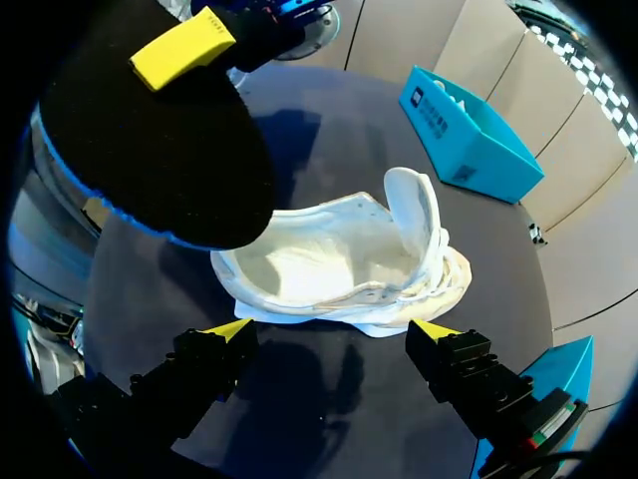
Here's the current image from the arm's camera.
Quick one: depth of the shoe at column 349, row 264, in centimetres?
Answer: 21.8 cm
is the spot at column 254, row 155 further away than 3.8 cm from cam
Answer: yes
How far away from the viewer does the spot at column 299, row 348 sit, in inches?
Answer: 8.1 in
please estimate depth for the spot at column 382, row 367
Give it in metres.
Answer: 0.209 m
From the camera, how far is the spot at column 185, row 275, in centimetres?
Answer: 21.2 cm
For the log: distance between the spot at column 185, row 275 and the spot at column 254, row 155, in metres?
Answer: 0.204 m
